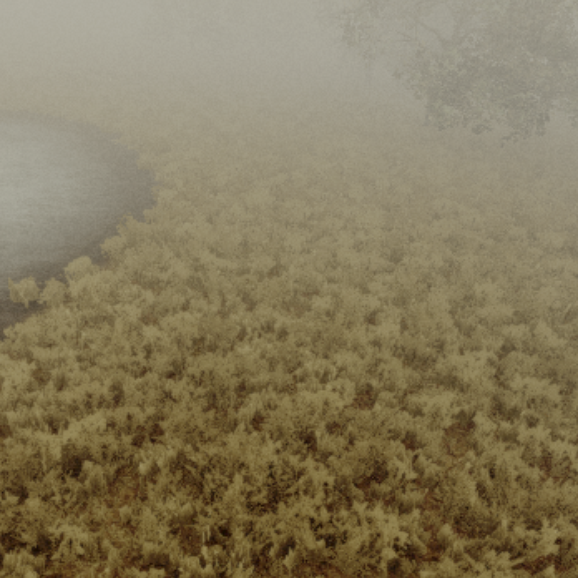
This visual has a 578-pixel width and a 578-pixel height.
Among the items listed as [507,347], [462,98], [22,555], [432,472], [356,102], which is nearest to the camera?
[22,555]

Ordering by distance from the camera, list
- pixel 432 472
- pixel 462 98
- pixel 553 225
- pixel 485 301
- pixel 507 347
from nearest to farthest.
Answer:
pixel 432 472 < pixel 507 347 < pixel 485 301 < pixel 553 225 < pixel 462 98

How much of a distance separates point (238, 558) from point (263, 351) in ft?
11.4

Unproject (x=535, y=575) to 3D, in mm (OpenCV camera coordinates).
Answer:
(2460, 2892, 5336)

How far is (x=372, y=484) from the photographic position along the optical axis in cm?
610

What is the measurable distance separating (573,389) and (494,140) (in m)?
22.7

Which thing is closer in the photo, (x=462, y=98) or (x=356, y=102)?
(x=462, y=98)

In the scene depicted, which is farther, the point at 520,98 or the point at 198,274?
the point at 520,98

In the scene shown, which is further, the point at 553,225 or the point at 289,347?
the point at 553,225

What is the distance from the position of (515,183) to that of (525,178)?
1.30 metres

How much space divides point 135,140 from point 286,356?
553 inches

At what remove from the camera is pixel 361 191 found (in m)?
16.3

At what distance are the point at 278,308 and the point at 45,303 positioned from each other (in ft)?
13.2

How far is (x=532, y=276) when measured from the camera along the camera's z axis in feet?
41.1

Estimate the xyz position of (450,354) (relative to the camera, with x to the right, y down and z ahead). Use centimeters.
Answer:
(263, 111, 892)

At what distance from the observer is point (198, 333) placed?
8.09m

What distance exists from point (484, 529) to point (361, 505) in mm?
1439

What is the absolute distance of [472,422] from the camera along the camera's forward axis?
776cm

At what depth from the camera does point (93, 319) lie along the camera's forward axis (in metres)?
8.41

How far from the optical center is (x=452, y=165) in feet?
71.3

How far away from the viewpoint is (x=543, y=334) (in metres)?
9.30
